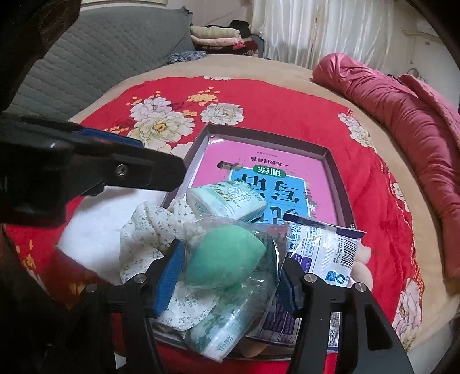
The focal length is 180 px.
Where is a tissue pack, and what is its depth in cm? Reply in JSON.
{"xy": [227, 198], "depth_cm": 16.7}
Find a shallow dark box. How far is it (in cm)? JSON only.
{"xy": [333, 170], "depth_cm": 25.1}
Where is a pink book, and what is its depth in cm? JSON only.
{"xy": [259, 170], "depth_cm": 26.4}
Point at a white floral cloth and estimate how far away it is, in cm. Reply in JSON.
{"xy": [149, 230], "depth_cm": 12.1}
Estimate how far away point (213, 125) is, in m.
0.29
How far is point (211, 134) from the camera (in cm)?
29.5
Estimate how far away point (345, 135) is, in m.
0.38
